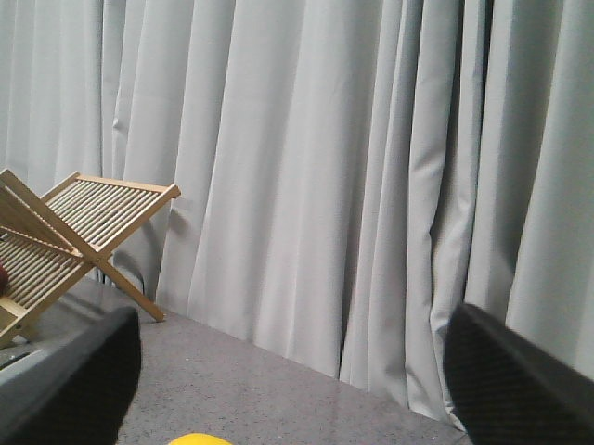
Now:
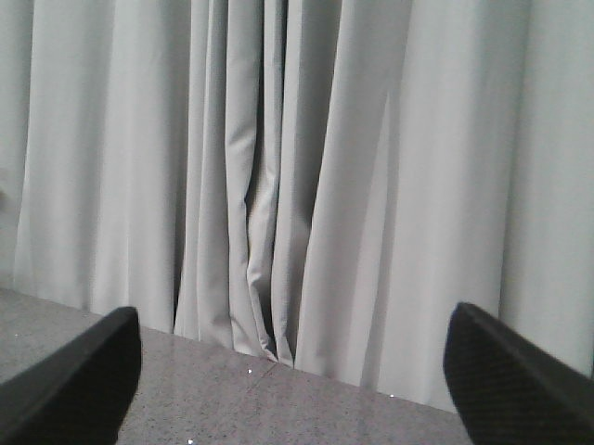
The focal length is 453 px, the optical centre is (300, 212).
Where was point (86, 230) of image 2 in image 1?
[257, 261]
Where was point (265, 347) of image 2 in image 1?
[451, 411]
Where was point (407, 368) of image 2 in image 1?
out of view
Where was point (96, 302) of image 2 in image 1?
[261, 336]
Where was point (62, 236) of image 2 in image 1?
[234, 266]
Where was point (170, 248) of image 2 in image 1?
[339, 284]
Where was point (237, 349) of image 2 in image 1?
[413, 409]
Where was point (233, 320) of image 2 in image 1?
[409, 373]
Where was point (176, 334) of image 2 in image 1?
[342, 380]
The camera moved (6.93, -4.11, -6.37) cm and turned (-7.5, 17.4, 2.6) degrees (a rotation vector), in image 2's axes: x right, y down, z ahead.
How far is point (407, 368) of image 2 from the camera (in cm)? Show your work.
Same point in image 1: out of view, so can't triangulate
Depth by eye ≈ 67.7 cm
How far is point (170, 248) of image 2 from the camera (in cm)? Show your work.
Same point in image 1: (339, 284)
Lens distortion: small
Without the rotation = (339, 284) rotated by (7.5, -17.4, -2.6) degrees = (202, 226)
Parallax in x = 202 − 170 = 32 px
Pixels from centre = 202 − 300 = -98 px
Depth = (focal length × move right − pixels from centre × move ahead) ÷ parallax = (453 × 6.93 − (-98) × (-6.37)) ÷ 32 = (3139.29 − 624.26) ÷ 32 = 2515.03 ÷ 32 = 78.6 cm
